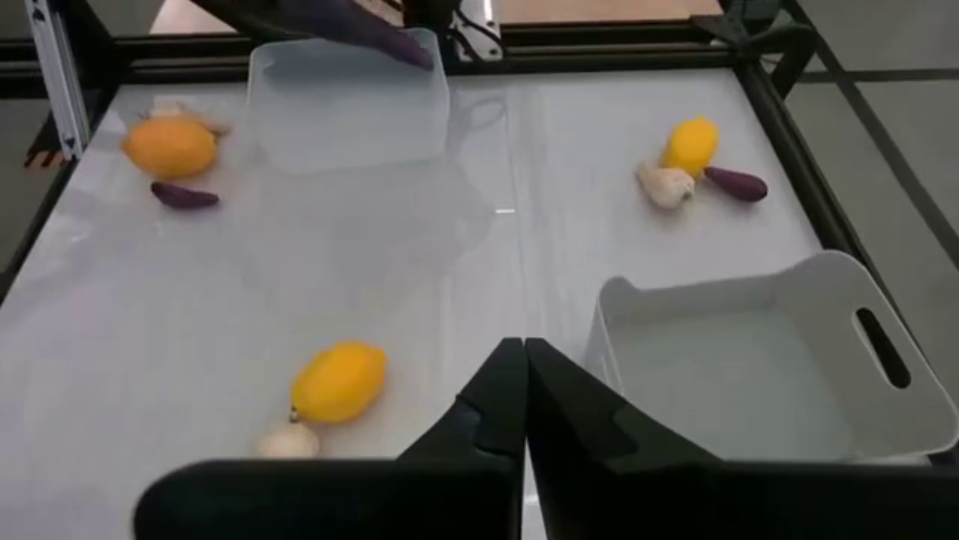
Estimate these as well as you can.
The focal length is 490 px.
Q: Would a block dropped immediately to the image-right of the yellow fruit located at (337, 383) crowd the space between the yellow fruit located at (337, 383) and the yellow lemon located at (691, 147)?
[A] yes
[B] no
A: A
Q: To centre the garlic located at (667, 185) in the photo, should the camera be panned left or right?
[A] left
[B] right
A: B
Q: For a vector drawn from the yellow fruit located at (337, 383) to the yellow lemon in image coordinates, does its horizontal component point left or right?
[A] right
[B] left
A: A
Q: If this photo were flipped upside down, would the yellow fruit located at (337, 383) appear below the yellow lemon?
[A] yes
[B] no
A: B
